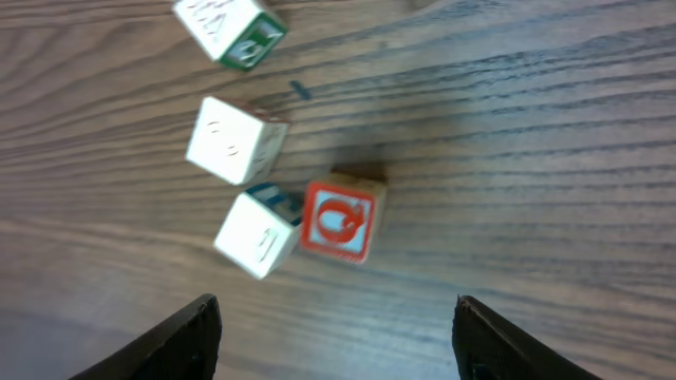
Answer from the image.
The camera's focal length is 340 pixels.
* **claw tip to the red-marked cube at 343,196 distance:** 5.5 centimetres
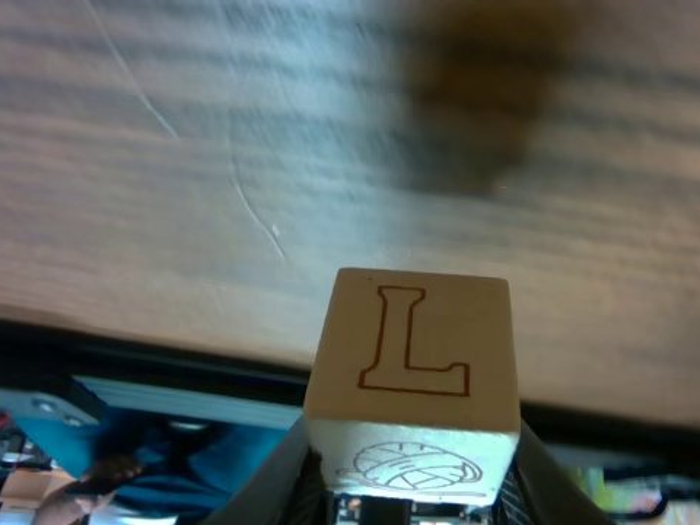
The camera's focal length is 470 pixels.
* **claw tip to the pale block at 410,407 distance:** 2.8 centimetres
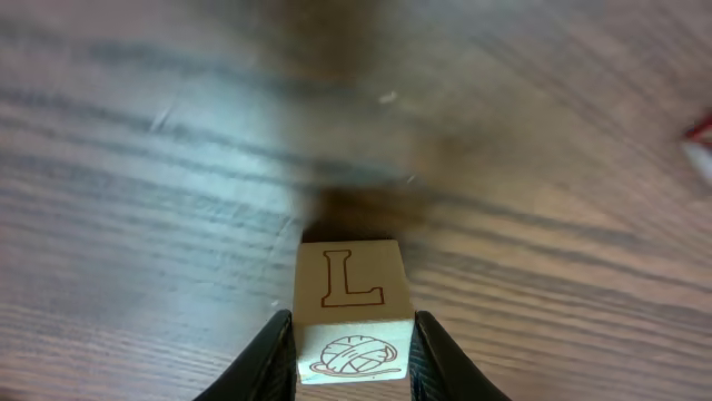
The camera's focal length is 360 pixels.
* **claw tip to the pale block at 354,313 distance:** 0.8 centimetres
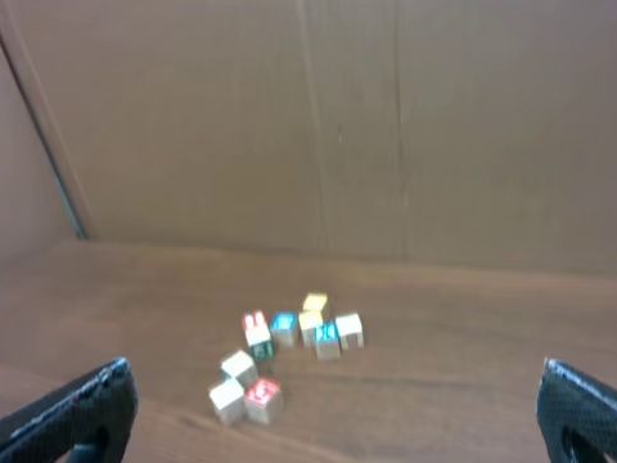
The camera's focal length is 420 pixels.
* **claw tip to the red-marked cube at 265,399 distance:** 39.4 centimetres
